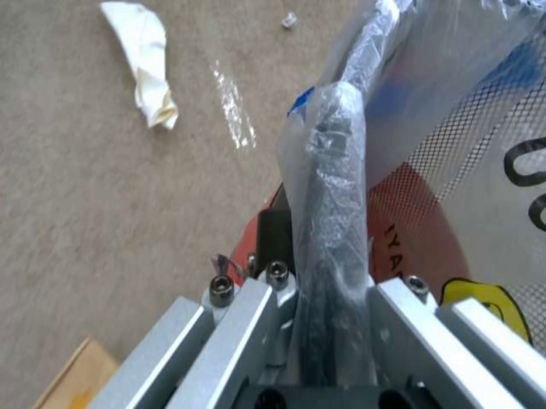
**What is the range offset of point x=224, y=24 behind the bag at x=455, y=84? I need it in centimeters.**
45.4 centimeters.

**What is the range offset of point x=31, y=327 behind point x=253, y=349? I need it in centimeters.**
27.8 centimeters.

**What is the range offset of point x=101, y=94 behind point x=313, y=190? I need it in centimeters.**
38.1 centimeters.

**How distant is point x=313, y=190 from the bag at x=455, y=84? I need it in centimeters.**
10.5 centimeters.

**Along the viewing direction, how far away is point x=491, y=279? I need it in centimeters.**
18.9 centimeters.

